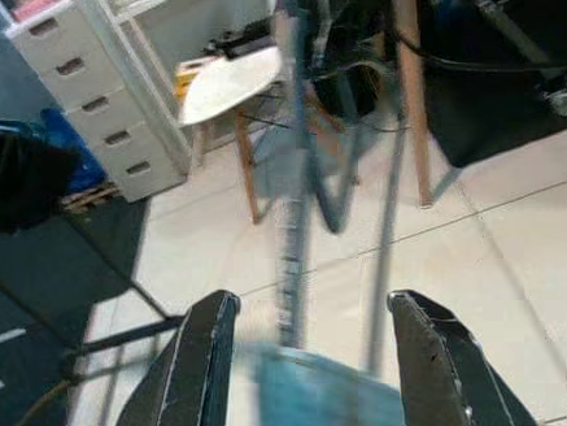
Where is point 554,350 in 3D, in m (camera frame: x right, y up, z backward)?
(0.510, -0.258, -0.974)

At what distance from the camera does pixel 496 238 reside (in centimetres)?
122.0

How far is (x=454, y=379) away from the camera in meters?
0.078

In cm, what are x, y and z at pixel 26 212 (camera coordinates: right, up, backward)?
(-45.6, 0.1, -92.3)

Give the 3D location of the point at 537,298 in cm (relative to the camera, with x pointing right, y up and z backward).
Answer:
(52.0, -17.4, -106.6)

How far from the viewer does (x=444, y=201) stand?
1.373 meters

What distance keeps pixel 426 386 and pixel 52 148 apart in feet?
3.185

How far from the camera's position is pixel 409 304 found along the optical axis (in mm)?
103

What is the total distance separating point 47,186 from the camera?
0.933m

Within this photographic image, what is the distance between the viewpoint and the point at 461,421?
7.2 cm

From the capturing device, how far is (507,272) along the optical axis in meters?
1.138

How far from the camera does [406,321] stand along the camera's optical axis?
0.101m

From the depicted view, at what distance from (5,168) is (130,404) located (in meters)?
0.941

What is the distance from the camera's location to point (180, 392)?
75mm
